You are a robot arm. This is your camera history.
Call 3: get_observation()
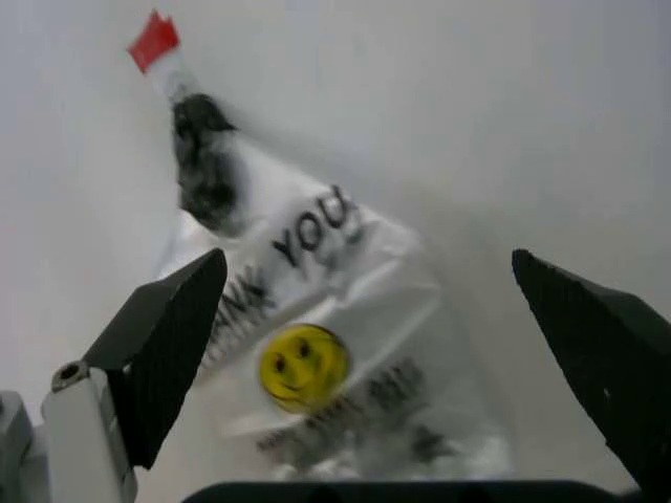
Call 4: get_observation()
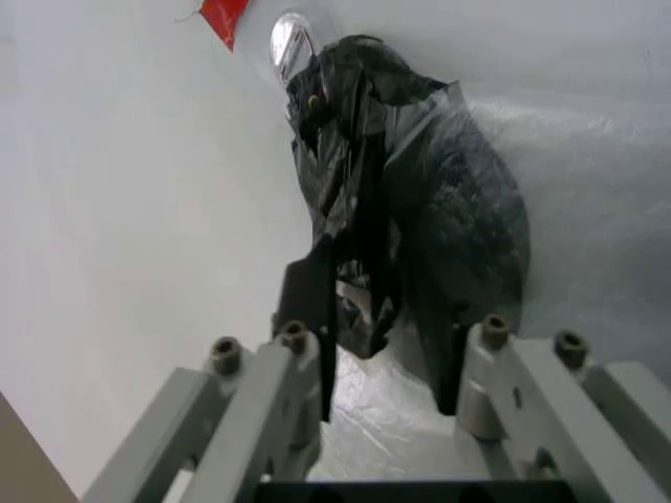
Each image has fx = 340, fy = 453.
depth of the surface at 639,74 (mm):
112
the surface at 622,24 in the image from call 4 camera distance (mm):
112
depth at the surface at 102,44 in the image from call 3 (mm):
371
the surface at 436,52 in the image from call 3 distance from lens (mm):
314
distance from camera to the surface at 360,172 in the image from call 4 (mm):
129
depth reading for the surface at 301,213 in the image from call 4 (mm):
197
